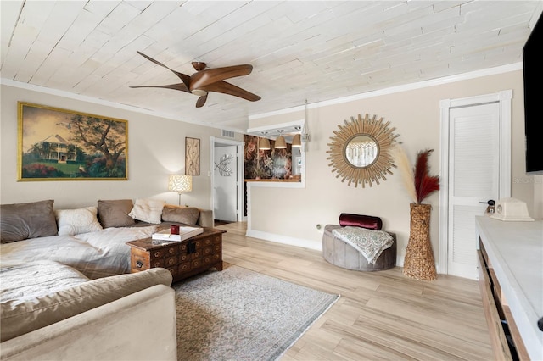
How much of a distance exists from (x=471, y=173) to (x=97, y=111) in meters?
5.27

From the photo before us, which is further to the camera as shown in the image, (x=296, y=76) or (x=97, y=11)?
(x=296, y=76)

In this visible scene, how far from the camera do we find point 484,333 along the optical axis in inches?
72.2

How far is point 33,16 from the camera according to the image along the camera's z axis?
1.87m

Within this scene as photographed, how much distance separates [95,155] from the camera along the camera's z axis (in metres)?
3.81

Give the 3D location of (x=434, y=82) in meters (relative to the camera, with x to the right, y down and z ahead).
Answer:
(2.01, -1.21, 3.00)

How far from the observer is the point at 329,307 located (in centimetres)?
221

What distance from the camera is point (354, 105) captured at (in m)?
3.62

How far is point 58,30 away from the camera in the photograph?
2031mm

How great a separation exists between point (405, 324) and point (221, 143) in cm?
549

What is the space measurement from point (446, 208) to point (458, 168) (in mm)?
506

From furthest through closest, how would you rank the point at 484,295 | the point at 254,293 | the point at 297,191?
the point at 297,191 → the point at 254,293 → the point at 484,295

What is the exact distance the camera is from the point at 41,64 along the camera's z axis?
2.66 metres

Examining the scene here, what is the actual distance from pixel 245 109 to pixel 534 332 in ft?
14.3

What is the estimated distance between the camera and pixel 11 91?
3090 mm

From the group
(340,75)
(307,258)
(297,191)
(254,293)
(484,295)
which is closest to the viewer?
(484,295)

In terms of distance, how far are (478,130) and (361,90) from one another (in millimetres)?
1448

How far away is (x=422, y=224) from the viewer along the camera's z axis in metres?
2.83

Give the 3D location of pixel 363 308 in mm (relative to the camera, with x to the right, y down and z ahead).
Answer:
(824, 1151, 2180)

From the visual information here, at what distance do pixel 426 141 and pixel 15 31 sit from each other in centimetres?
431

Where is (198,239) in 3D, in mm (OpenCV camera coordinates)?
(-823, 669, 2764)

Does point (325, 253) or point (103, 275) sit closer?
point (103, 275)

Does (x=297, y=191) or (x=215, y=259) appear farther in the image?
(x=297, y=191)
